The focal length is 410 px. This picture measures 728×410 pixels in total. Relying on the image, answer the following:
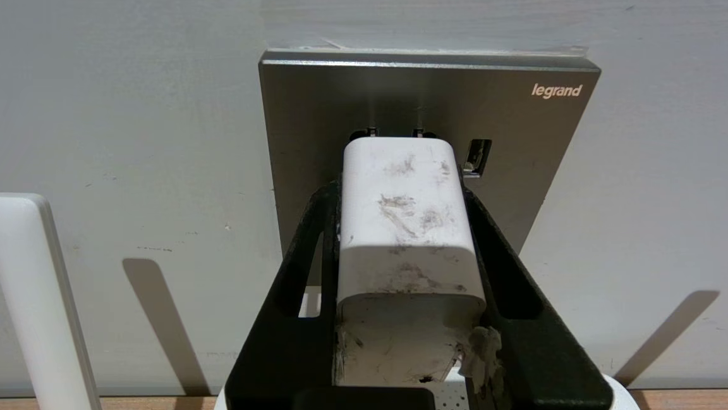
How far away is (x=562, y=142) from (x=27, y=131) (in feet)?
0.54

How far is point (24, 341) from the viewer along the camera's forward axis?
0.11 m

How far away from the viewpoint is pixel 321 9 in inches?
4.17

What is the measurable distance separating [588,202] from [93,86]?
16.9 centimetres

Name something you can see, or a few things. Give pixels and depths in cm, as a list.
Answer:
- wall socket (432,105): 11.4 cm
- adapter (409,231): 9.5 cm

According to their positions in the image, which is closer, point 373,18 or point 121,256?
point 373,18

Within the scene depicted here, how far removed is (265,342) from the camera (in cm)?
7.6

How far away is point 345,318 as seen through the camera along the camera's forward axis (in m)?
0.09

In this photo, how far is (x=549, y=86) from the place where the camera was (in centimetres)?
11.1

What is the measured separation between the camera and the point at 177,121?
126 millimetres

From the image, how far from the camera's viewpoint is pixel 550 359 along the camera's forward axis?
0.241ft

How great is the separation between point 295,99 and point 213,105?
29 millimetres

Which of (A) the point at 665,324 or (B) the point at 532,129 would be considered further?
(A) the point at 665,324

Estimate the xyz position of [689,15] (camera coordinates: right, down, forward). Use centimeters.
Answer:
(8.6, -5.0, 11.0)

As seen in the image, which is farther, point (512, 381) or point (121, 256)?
point (121, 256)

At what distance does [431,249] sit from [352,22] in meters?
0.06

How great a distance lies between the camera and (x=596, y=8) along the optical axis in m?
0.11

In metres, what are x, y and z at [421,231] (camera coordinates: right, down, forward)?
(0.013, 0.006, 0.095)
